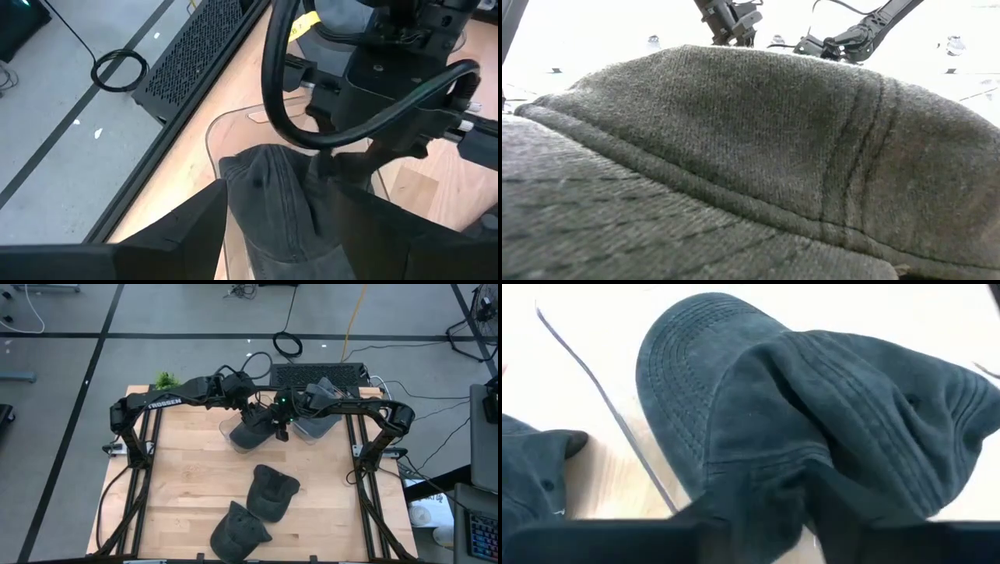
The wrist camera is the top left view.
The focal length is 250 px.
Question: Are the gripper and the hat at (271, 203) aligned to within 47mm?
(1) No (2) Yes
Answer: (1) No

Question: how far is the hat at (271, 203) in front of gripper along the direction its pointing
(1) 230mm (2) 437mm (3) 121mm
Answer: (3) 121mm

